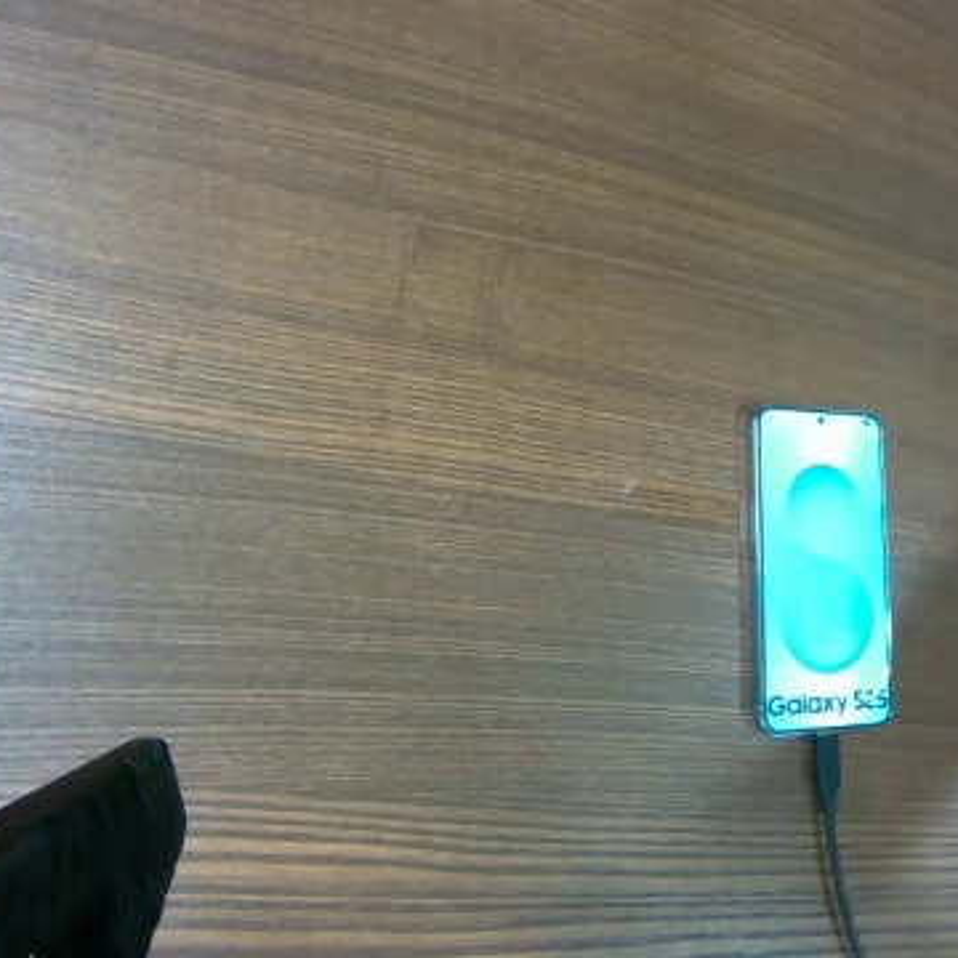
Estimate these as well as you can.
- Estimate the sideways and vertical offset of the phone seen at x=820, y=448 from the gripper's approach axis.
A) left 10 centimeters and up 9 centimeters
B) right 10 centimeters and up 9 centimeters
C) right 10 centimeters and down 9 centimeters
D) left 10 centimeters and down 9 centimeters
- C) right 10 centimeters and down 9 centimeters
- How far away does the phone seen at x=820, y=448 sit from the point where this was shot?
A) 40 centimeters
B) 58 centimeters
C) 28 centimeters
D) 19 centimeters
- A) 40 centimeters
